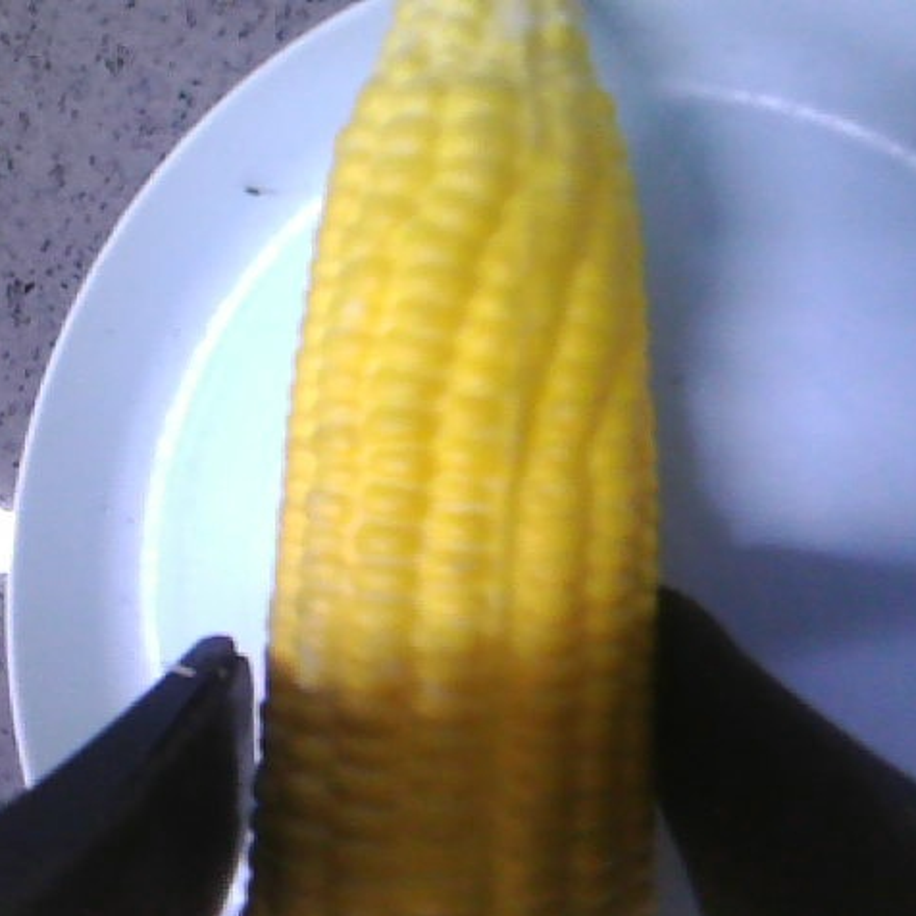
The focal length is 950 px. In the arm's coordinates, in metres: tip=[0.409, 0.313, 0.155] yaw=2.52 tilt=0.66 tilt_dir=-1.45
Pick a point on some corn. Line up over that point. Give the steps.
Corn: at (453, 778)
Spot straight below the gripper: (460, 699)
Offset right in the image ≈ 0.008 m
Offset up in the image ≈ -0.004 m
Image right, in the arm's axes = (cos(yaw), sin(yaw)) = (cos(2.52), sin(2.52)) = (-0.813, 0.582)
Image up, in the arm's axes = (-sin(yaw), cos(yaw)) = (-0.582, -0.813)
Move = offset right × image right + offset up × image up = 0.008 × (-0.813, 0.582) + (-0.004) × (-0.582, -0.813) = (-0.004, 0.008) m
Target = tip + move = (0.409, 0.313) + (-0.004, 0.008) = (0.405, 0.321) m
Distance to move = √((-0.004)² + 0.008²) = 0.009 m
Lined up before the move (within 0.02 m)? 0.009 < 0.02, so yes
